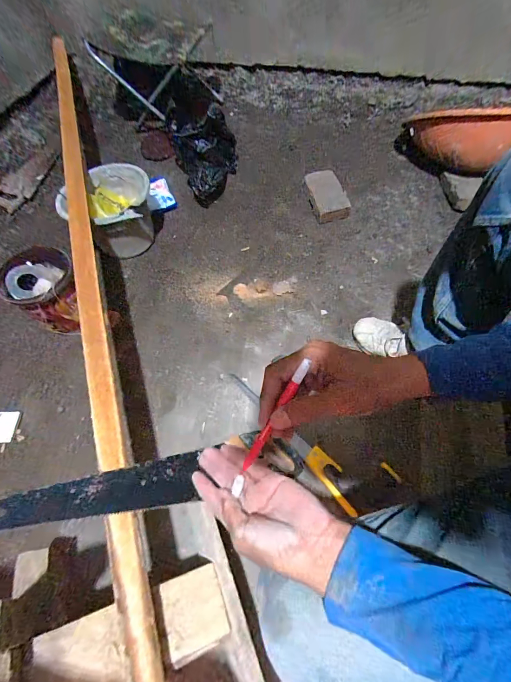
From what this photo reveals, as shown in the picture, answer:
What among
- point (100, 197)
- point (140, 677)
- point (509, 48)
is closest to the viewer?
point (140, 677)

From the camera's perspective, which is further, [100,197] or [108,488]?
[100,197]

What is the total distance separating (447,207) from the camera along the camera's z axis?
991 mm

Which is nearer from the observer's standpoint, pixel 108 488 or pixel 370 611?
pixel 370 611

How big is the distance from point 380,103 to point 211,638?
1619 mm

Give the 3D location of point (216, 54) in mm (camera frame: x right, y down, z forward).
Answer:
(-136, -1001, 1132)

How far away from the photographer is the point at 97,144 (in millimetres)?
1114

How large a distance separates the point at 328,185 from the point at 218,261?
1.410 ft

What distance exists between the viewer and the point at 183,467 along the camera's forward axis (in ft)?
1.711

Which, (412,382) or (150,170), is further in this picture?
(150,170)

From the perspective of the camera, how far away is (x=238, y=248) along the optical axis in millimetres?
955

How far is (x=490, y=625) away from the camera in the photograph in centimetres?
22.9

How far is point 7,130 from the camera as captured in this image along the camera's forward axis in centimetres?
115.3

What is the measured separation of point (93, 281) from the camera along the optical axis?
0.648 metres

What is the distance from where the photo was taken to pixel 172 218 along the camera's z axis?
0.996 m

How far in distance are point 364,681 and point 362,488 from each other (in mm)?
355

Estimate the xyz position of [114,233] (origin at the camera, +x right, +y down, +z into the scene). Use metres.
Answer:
(-0.360, -0.274, 0.824)

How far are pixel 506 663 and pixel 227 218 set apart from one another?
1.025m

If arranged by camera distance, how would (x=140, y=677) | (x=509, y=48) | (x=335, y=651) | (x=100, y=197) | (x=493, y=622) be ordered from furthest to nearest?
(x=509, y=48) > (x=100, y=197) > (x=140, y=677) > (x=335, y=651) > (x=493, y=622)

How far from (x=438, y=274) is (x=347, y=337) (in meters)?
0.303

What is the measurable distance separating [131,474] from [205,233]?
0.729 meters

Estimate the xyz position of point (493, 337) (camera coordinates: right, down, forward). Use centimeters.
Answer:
(23.8, -0.3, 32.3)

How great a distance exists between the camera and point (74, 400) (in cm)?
73.3
